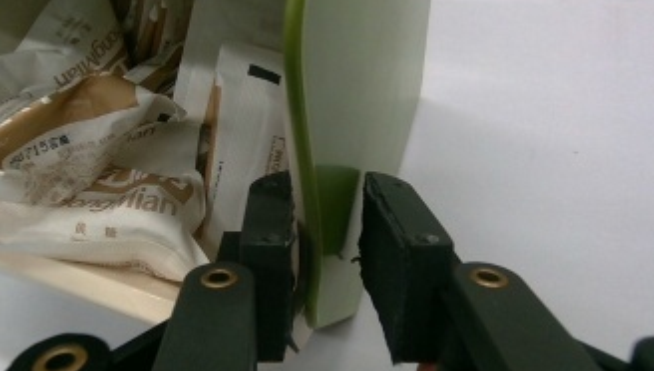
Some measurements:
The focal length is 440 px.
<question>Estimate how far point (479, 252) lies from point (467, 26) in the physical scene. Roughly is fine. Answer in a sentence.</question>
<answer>The distance of point (467, 26) from point (479, 252) is about 15 centimeters.</answer>
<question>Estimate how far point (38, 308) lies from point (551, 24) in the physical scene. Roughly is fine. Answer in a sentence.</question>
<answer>The distance of point (551, 24) from point (38, 308) is about 29 centimeters.</answer>
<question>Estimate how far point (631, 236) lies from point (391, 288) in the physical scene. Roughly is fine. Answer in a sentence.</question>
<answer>The distance of point (391, 288) from point (631, 236) is about 13 centimeters.</answer>
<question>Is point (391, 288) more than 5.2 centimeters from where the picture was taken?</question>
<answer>yes</answer>
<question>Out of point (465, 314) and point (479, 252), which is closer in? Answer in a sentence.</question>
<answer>In this photo, of point (465, 314) and point (479, 252), the one closer to the camera is point (465, 314).</answer>
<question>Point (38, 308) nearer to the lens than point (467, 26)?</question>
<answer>yes</answer>
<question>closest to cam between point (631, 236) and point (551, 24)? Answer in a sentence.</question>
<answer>Between point (631, 236) and point (551, 24), the lens is nearest to point (631, 236).</answer>
